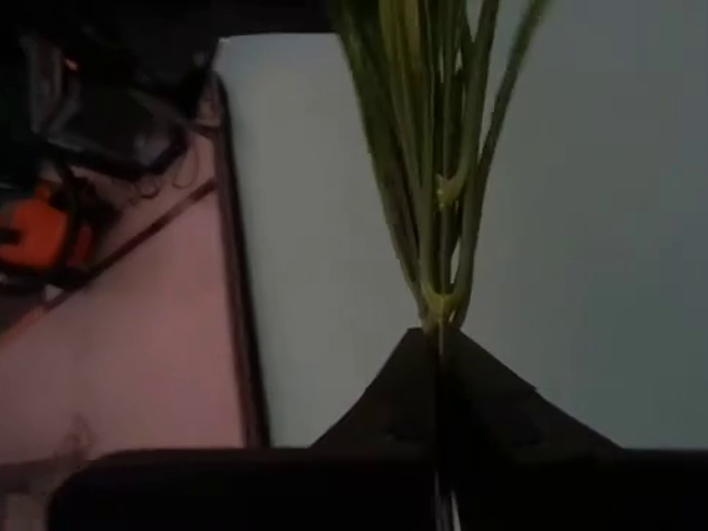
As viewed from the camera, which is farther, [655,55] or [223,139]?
[223,139]

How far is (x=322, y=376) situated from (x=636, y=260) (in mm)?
262

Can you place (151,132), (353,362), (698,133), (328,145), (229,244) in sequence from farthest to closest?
(151,132), (229,244), (328,145), (353,362), (698,133)

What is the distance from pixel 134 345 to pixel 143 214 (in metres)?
0.656

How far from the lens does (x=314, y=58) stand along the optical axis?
496mm

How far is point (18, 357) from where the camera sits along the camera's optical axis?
311.5 centimetres

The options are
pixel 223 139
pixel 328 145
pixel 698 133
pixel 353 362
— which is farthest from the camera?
pixel 223 139

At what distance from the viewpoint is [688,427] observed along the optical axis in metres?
0.240

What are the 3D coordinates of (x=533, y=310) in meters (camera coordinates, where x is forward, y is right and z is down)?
(0.306, 0.119, 0.030)

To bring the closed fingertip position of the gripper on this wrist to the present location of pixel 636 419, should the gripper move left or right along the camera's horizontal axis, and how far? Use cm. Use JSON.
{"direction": "right", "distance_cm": 14.0}

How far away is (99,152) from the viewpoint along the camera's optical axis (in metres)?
2.336

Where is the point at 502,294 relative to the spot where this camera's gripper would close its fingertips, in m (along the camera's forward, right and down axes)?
(0.215, 0.082, 0.000)

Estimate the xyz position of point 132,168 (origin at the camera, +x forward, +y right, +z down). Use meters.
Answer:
(2.489, -1.093, -0.479)

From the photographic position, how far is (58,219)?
2531mm

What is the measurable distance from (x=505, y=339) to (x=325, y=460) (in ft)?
0.990

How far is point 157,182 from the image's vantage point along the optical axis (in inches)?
97.53

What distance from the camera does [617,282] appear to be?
276 millimetres

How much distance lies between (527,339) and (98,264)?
110.53 inches

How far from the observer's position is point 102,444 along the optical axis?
2322 millimetres

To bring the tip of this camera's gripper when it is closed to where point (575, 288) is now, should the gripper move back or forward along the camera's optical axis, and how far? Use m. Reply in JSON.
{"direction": "forward", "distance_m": 0.183}

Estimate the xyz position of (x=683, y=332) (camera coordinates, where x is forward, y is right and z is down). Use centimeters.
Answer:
(24.9, 18.5, 3.8)

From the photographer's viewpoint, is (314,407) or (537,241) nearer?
(537,241)

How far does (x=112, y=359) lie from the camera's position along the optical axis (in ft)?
7.920

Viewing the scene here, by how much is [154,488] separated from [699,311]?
293 millimetres

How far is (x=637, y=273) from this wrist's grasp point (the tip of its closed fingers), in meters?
0.220

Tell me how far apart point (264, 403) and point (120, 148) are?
2.240 metres

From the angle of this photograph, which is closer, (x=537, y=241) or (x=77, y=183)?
(x=537, y=241)
